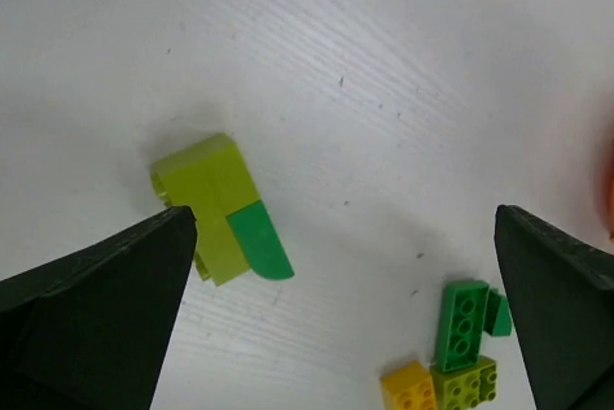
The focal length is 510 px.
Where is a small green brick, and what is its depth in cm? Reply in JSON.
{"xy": [465, 296], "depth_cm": 35.7}
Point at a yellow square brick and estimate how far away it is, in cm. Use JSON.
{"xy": [407, 388], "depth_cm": 34.1}
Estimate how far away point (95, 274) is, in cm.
9.7
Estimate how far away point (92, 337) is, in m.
0.096
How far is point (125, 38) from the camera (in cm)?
23.6
